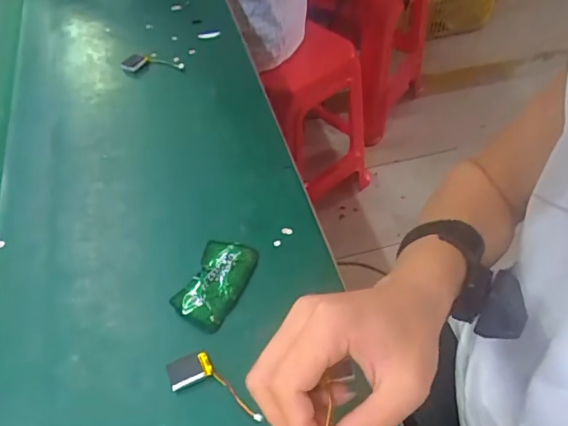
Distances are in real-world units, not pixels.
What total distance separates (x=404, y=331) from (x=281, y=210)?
235mm

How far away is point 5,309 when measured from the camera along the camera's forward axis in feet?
1.358

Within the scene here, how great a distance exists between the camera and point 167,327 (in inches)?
15.51

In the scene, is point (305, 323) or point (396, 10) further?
point (396, 10)

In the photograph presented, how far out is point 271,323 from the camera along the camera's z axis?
0.405 meters

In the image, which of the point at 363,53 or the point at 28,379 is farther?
the point at 363,53

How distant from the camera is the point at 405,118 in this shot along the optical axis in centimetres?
168.9

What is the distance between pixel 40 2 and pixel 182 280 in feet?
2.106

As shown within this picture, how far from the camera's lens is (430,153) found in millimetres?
1637

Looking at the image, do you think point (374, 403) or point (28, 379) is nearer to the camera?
point (374, 403)

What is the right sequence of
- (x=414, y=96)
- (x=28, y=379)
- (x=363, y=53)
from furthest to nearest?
(x=414, y=96)
(x=363, y=53)
(x=28, y=379)

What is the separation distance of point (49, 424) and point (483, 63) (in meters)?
1.890

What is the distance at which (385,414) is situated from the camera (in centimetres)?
24.7

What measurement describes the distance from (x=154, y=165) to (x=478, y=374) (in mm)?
377

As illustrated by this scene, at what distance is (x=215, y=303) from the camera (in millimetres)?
404

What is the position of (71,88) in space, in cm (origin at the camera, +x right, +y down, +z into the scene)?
(-27.2, -15.8, 61.9)

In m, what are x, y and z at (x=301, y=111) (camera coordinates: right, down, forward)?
(0.041, -0.235, 1.122)

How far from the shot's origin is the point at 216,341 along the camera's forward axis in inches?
15.33

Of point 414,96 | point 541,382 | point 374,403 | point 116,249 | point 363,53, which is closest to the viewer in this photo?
point 374,403

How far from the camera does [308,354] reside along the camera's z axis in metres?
0.246

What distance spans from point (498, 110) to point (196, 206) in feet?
5.546

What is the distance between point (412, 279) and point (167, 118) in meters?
0.368

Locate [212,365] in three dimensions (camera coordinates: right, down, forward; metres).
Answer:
(-0.055, 0.118, 0.374)
